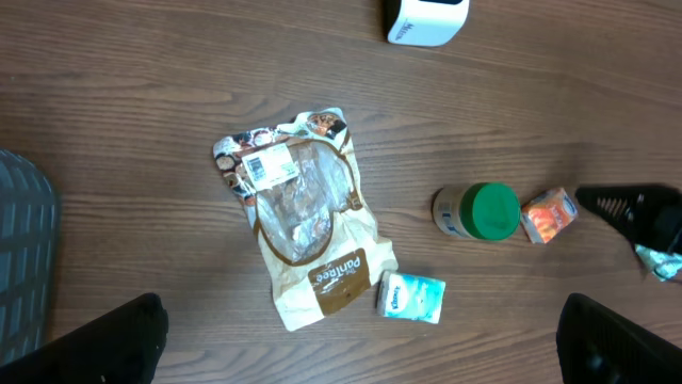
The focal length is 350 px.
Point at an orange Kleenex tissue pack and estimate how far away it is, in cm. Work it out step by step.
Pixel: (550, 212)
Endpoints: (536, 197), (559, 232)
Size in pixels = sqrt((559 - 536)^2 + (232 - 197)^2) = 42 px
Physical size: about 5.6 cm
Distance from the camera = focal length * physical size / size in pixels = 350 * 5.6 / 42 = 46.7 cm
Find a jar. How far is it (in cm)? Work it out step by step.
Pixel: (476, 209)
Endpoints: (433, 211), (519, 211)
Size in pixels = 519 - 433 = 86 px
Physical size: about 9.9 cm
Distance from the camera = focal length * physical size / size in pixels = 350 * 9.9 / 86 = 40.3 cm
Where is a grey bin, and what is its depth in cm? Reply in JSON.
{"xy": [29, 198], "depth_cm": 25.3}
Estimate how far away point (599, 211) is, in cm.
39.8
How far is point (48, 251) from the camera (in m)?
0.295
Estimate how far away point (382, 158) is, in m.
0.436
